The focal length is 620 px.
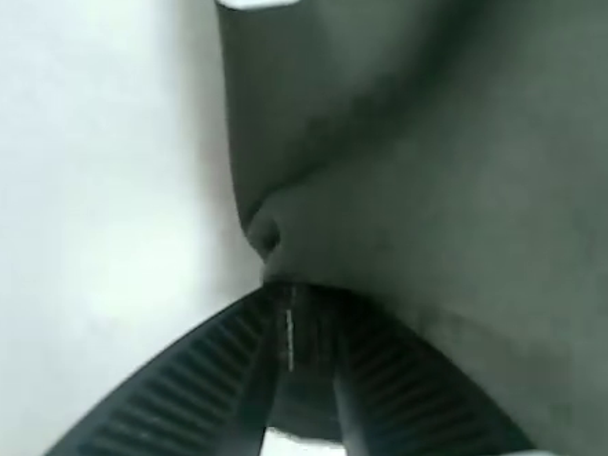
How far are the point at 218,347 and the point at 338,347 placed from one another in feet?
0.072

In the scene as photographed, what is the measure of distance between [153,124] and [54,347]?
7.0cm

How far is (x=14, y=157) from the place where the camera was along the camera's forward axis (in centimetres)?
15.6

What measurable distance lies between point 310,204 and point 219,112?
0.034 metres

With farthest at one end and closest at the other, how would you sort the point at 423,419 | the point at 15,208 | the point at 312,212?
the point at 15,208 → the point at 312,212 → the point at 423,419

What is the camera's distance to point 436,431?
91 millimetres

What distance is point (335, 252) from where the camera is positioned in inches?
5.21

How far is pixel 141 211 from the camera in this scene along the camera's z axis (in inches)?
6.23

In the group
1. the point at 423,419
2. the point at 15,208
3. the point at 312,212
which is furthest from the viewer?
the point at 15,208

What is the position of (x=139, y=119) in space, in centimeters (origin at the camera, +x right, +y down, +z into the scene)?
(-3.9, -2.6, 14.9)

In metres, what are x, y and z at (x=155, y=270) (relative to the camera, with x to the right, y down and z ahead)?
(-0.038, 0.011, 0.164)

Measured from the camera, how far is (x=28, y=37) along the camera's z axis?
0.145 m

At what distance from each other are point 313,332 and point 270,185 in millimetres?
33

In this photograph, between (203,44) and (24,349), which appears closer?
(203,44)

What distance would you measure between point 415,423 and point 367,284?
44 mm

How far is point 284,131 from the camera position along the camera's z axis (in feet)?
0.419

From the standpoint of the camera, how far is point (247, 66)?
123mm

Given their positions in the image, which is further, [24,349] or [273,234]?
[24,349]

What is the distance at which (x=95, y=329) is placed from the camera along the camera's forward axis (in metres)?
0.172

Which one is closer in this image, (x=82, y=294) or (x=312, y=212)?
(x=312, y=212)

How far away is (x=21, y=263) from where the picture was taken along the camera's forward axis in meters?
0.167

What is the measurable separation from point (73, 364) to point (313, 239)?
8.6 centimetres

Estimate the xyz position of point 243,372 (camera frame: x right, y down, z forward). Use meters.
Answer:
(-0.010, 0.024, 0.103)
